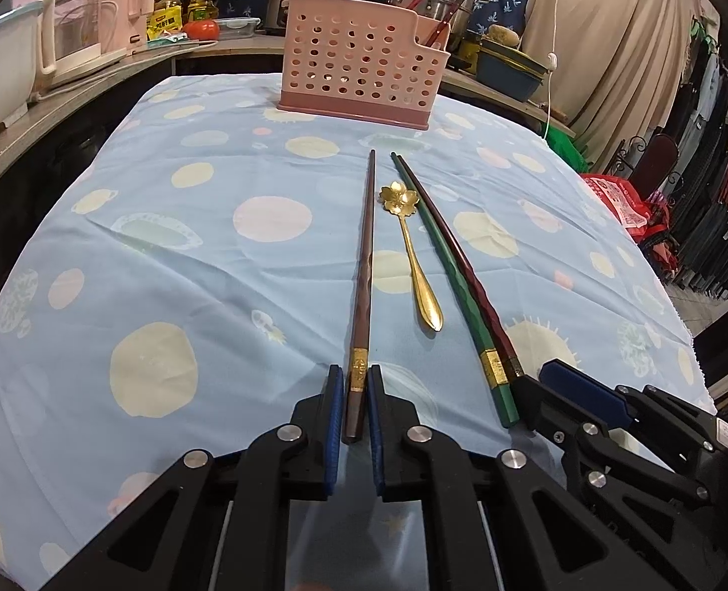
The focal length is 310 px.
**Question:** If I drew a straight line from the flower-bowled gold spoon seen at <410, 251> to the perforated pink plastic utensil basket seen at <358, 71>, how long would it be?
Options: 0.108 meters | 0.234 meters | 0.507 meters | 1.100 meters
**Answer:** 0.234 meters

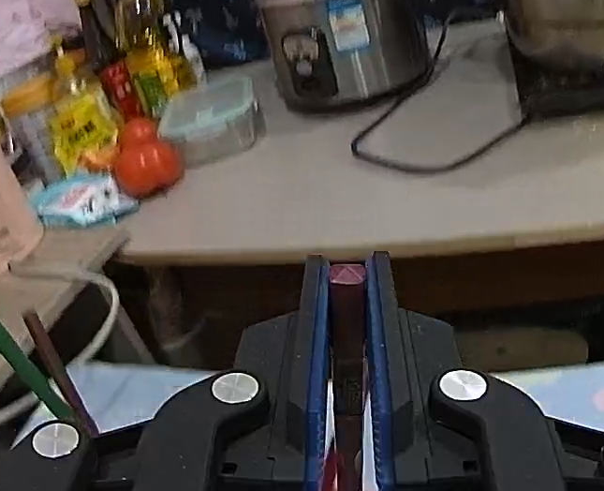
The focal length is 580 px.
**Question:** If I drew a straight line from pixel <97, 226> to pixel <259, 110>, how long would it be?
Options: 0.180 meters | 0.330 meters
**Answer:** 0.330 meters

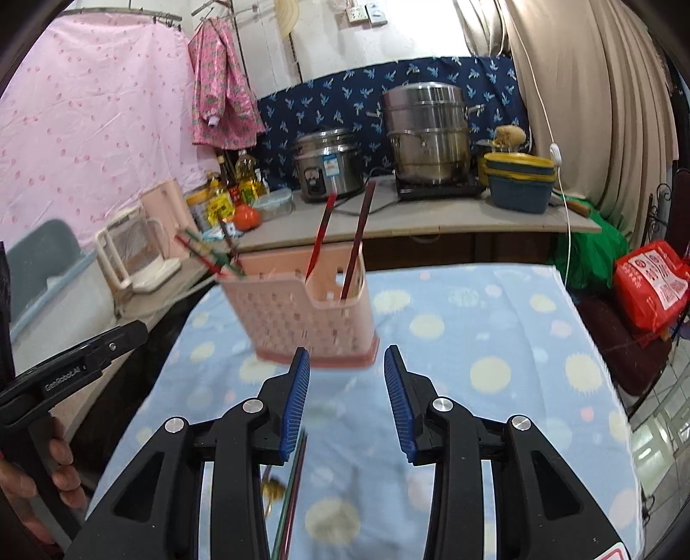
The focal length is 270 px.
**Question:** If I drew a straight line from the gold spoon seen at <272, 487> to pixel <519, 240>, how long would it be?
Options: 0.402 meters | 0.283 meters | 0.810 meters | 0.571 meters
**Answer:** 0.810 meters

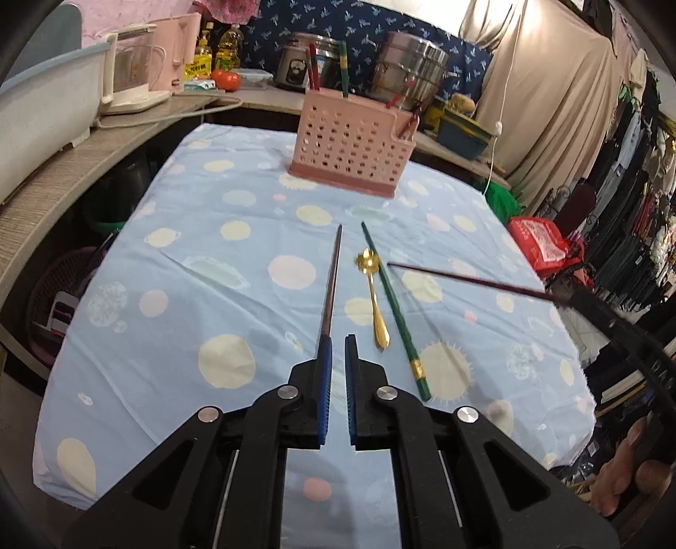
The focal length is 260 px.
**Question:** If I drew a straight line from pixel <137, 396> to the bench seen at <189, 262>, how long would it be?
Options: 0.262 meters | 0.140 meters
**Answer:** 0.140 meters

